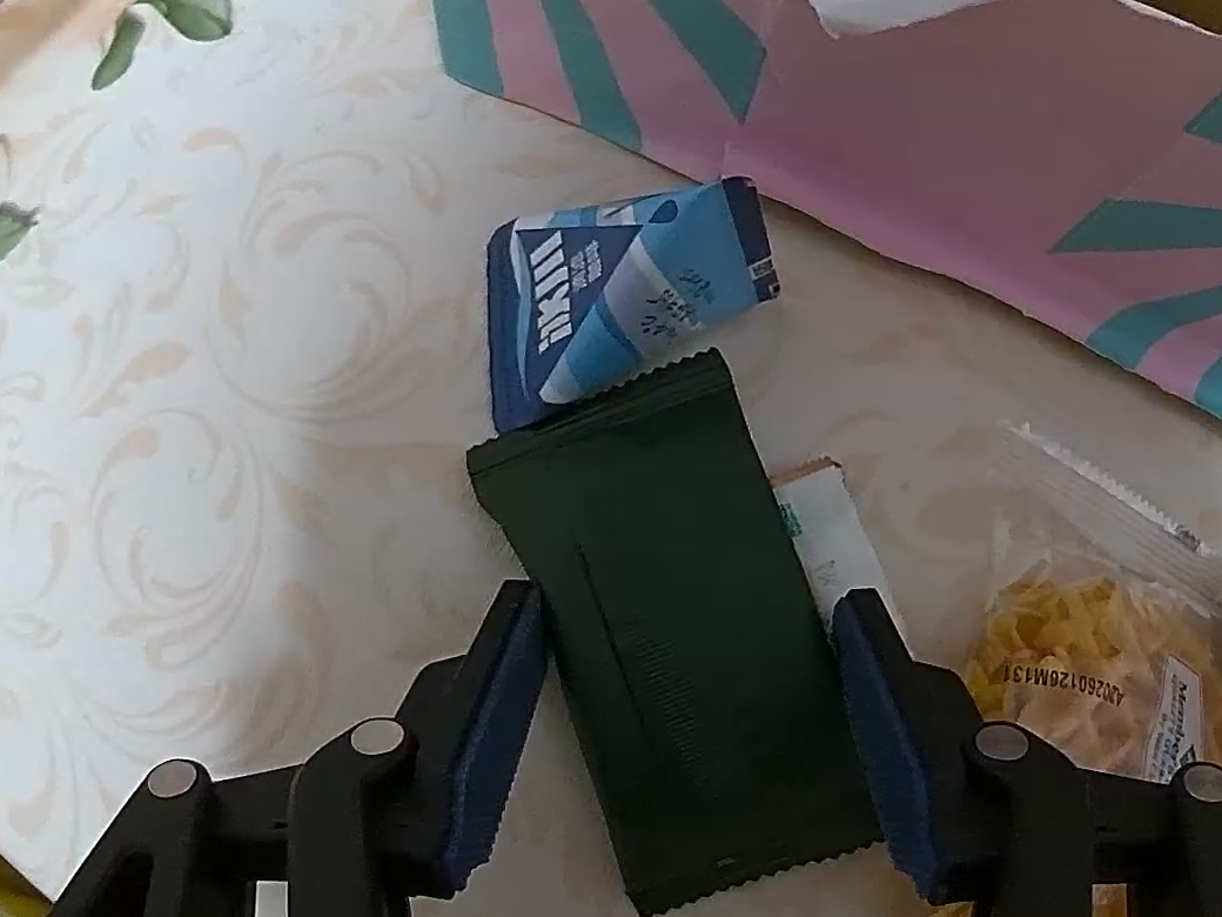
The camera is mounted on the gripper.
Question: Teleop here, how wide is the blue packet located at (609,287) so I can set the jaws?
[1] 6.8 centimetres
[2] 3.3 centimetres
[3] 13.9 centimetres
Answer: 2

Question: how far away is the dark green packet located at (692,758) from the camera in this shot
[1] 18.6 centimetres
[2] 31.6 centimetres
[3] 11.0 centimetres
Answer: 3

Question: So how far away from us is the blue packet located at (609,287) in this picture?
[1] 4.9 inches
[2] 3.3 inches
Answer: 1

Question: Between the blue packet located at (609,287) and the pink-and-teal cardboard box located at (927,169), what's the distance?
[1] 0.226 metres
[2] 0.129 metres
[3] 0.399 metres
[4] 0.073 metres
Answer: 4

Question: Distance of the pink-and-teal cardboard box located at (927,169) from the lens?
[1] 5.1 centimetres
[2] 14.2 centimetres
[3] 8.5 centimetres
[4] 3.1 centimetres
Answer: 2

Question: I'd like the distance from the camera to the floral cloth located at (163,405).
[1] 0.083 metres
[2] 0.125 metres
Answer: 2

